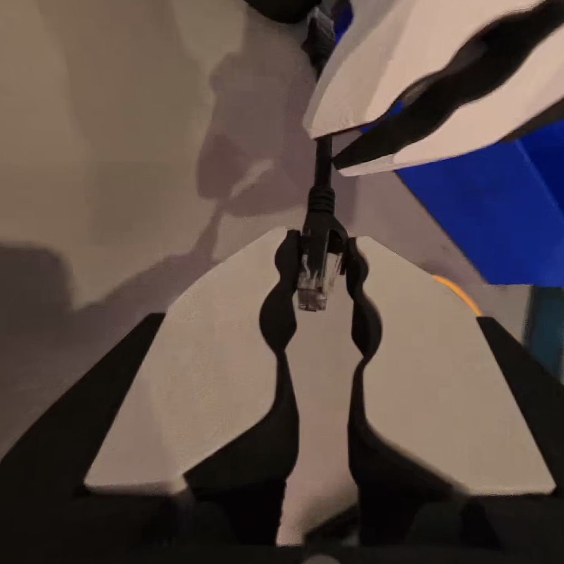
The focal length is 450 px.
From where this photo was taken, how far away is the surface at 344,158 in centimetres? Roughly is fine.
Roughly 15 cm.
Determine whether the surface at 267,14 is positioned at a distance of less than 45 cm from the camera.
Yep.
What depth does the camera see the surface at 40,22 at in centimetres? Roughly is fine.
Roughly 21 cm.
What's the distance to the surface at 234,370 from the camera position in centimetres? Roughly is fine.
Roughly 8 cm.
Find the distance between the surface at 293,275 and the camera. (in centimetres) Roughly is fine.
Roughly 12 cm.
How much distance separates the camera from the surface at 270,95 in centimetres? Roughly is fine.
Roughly 28 cm.
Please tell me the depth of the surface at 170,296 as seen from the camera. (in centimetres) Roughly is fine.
Roughly 23 cm.
